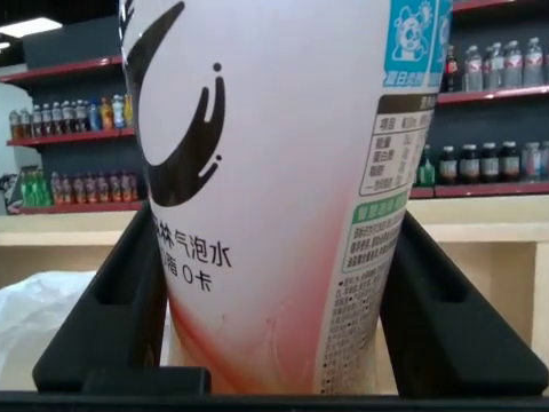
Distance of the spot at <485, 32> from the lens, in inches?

Around 70.2 in.

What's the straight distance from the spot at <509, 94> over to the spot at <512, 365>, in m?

Around 2.027 m.

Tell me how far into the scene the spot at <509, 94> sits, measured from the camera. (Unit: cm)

Around 175.4 cm.

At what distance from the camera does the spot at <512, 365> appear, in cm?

Around 6.9 cm.

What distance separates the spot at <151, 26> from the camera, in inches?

Around 2.4 in.

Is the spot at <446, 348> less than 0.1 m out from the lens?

Yes.

